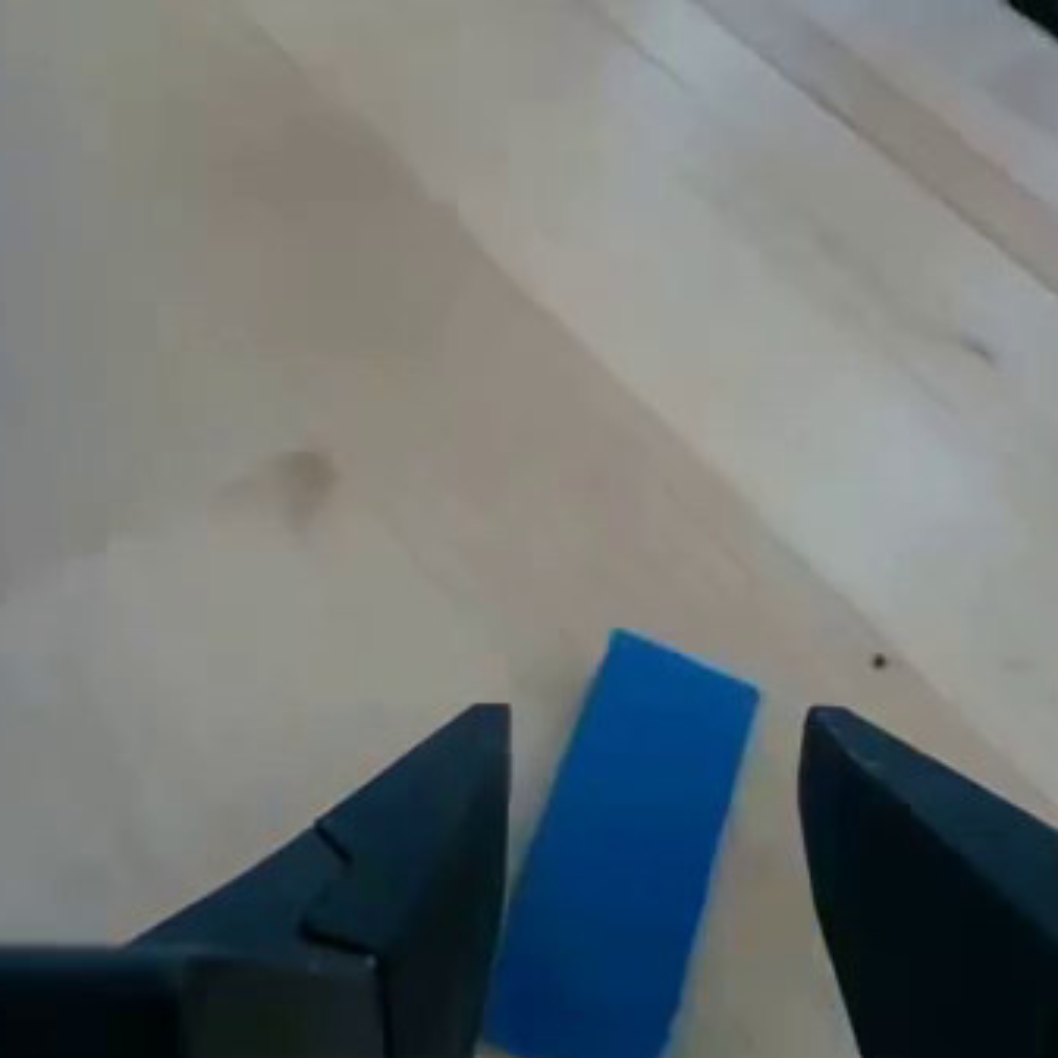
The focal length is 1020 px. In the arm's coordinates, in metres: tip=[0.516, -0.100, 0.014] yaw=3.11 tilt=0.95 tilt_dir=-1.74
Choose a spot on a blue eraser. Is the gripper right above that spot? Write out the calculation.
Blue eraser: pixel (623, 855)
Spot straight below the gripper: (637, 792)
Offset right in the picture ~ -0.002 m
Offset up in the picture ~ -0.007 m
Picture right, in the arm's axes = (cos(yaw), sin(yaw)) = (cos(3.11), sin(3.11)) = (-1.000, 0.032)
Picture up, in the arm's axes = (-sin(yaw), cos(yaw)) = (-0.032, -1.000)
Move = offset right * picture right + offset up * picture up = -0.002 * (-1.000, 0.032) + (-0.007) * (-0.032, -1.000) = (0.002, 0.007) m
New position = tip + move = (0.516, -0.100) + (0.002, 0.007) = (0.518, -0.093) m
Distance to move = sqrt(0.002**2 + 0.007**2) = 0.007 m
Lined up (within 0.02 m)? 0.007 < 0.02, so yes
